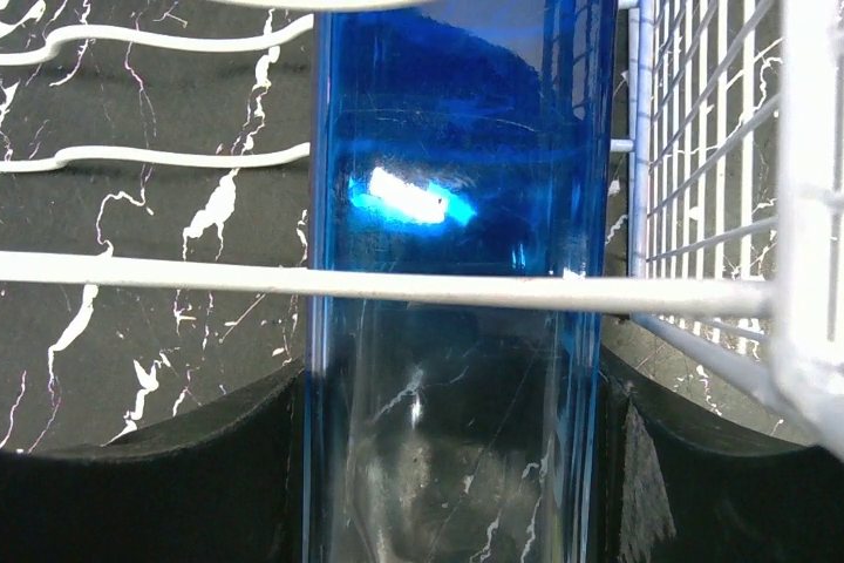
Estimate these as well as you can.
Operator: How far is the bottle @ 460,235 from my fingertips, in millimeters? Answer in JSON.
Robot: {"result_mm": 59}
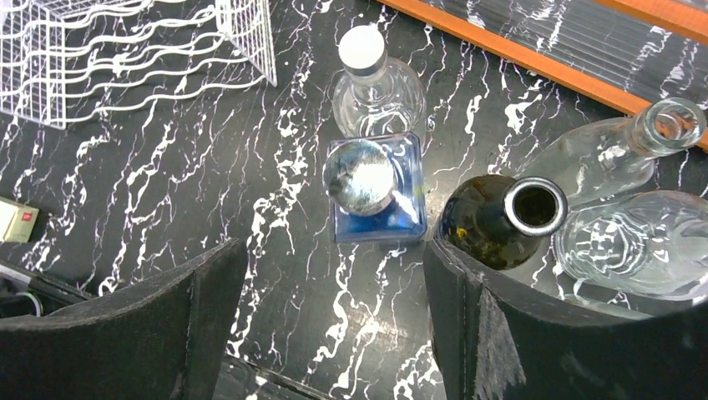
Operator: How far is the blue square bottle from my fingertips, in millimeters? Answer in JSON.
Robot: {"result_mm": 34}
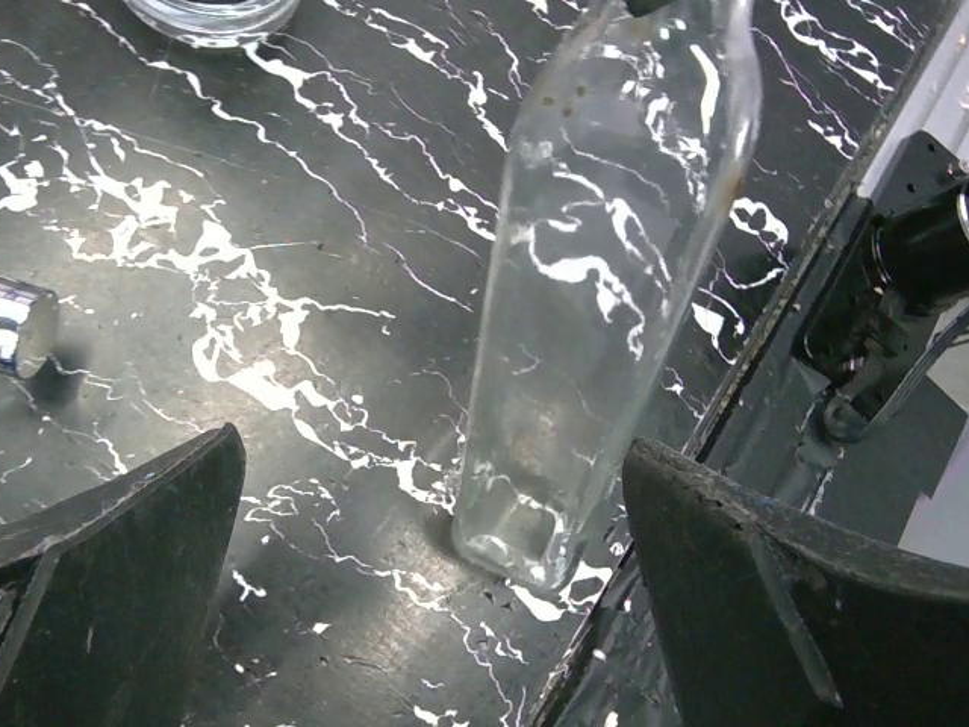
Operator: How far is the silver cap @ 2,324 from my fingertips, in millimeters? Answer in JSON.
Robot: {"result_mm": 164}
